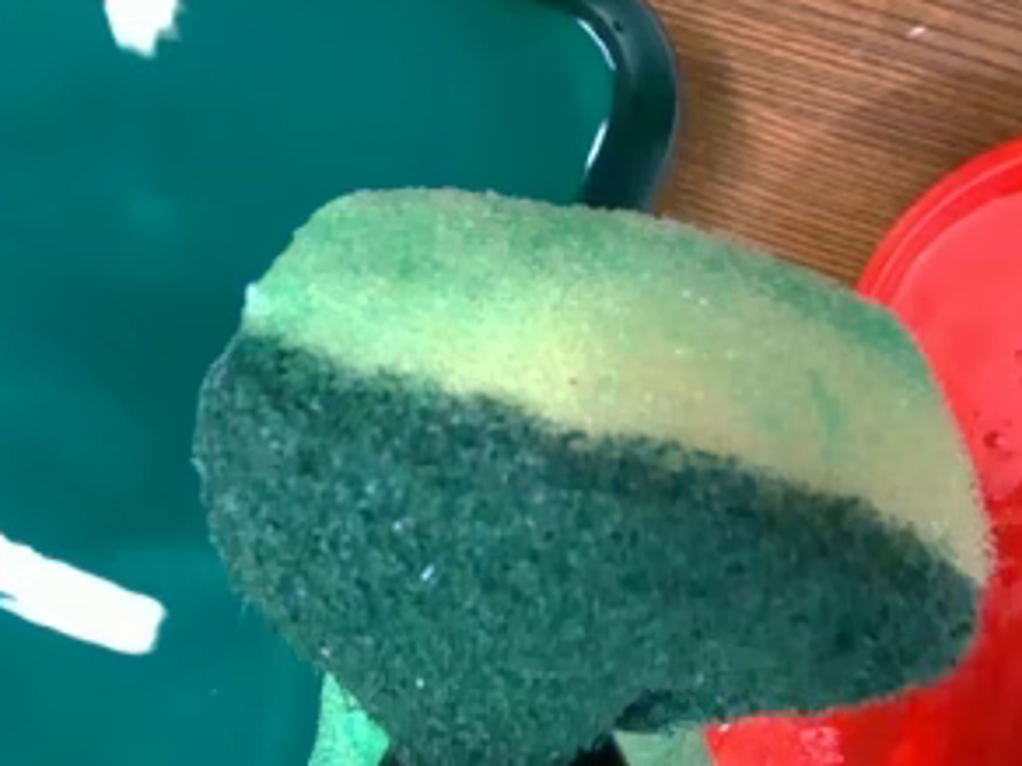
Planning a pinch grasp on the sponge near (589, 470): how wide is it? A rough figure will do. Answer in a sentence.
It's about 48mm across.
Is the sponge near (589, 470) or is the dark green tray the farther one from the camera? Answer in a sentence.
The more distant is the dark green tray.
